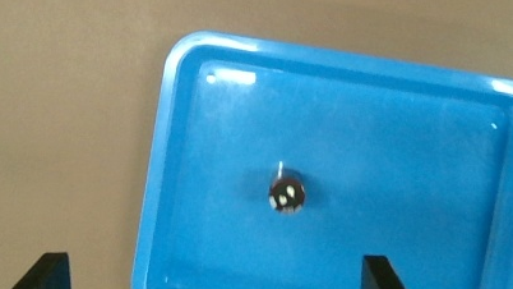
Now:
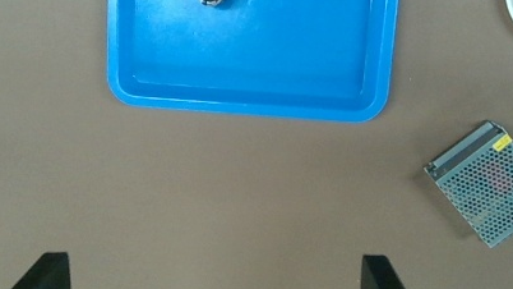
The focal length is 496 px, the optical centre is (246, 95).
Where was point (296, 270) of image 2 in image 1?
out of view
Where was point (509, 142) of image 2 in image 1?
out of view
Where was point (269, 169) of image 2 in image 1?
out of view
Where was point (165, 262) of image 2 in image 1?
out of view
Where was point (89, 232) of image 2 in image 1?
out of view
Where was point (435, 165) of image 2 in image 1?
out of view
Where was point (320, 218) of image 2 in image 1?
out of view
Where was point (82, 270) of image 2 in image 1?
out of view
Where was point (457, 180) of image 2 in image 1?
out of view
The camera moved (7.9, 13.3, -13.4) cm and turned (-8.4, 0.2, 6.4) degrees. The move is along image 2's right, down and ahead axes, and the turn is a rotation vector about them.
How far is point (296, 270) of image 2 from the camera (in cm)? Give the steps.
Match in image 1: out of view, so can't triangulate
Estimated depth ~ 65.3 cm
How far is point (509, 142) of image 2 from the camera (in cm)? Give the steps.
Match in image 1: out of view, so can't triangulate
Estimated depth ~ 56.4 cm
